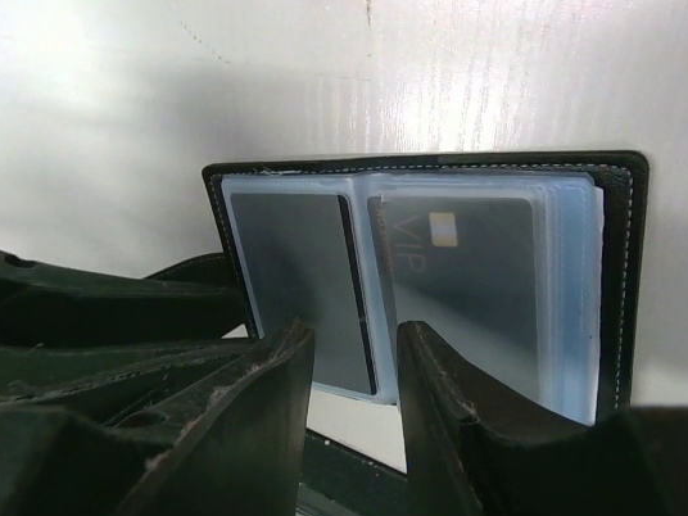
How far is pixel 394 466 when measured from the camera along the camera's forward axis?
9.12 inches

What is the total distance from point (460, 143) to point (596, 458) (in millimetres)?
131

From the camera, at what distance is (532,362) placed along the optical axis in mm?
162

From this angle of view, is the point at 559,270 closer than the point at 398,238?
Yes

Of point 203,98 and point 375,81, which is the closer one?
point 375,81

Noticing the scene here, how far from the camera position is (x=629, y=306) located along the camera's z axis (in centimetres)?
14.3

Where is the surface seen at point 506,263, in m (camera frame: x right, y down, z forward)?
(0.050, 0.002, 0.153)

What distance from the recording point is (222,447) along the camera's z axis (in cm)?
5.6

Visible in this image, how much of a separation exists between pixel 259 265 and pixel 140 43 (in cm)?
10.1

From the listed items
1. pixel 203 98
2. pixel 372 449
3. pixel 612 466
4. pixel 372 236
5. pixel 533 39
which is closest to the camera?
pixel 612 466

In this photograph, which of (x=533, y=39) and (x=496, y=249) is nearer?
(x=533, y=39)

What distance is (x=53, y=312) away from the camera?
0.170m

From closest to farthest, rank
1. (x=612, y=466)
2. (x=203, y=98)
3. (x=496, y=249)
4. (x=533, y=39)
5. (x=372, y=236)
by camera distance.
(x=612, y=466)
(x=533, y=39)
(x=496, y=249)
(x=372, y=236)
(x=203, y=98)

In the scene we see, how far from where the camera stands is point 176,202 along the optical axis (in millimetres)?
232

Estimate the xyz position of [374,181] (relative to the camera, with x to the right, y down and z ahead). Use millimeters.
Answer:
(10, -25, 164)

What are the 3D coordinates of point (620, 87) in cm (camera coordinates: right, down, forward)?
(7.0, -4.3, 12.5)

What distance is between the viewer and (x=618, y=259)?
13.8 cm

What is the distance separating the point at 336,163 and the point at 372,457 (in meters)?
0.142

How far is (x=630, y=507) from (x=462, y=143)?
13.4cm

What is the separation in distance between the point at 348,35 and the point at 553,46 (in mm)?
62

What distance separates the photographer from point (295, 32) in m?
0.166

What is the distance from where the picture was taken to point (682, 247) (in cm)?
13.2

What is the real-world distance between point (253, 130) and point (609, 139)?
0.122m
